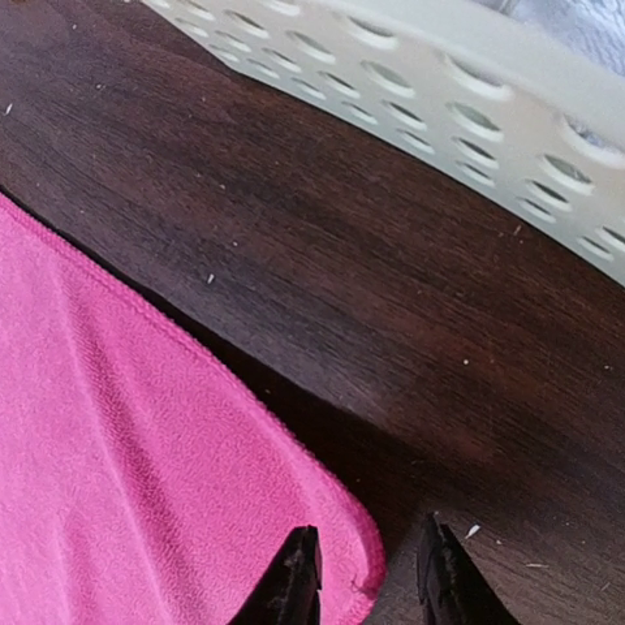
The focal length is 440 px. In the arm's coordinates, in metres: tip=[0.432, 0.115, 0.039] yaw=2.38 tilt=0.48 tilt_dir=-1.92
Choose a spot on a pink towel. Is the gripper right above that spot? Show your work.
Pink towel: pixel (120, 485)
Spot straight below the gripper: (388, 504)
Offset right in the picture ≈ -0.098 m
Offset up in the picture ≈ -0.006 m (measured parallel to the ground, though from here the point appears above the landing spot)
Picture right, in the arm's axes = (cos(yaw), sin(yaw)) = (cos(2.38), sin(2.38)) = (-0.724, 0.690)
Picture up, in the arm's axes = (-sin(yaw), cos(yaw)) = (-0.690, -0.724)
Move = offset right · picture right + offset up · picture up = -0.098 · (-0.724, 0.690) + (-0.006) · (-0.690, -0.724) = (0.075, -0.063) m
New position = tip + move = (0.432, 0.115) + (0.075, -0.063) = (0.507, 0.052) m
Length of the move = √(0.075² + (-0.063)²) = 0.098 m
Lined up (within 0.02 m)? 0.098 ≥ 0.02, so no
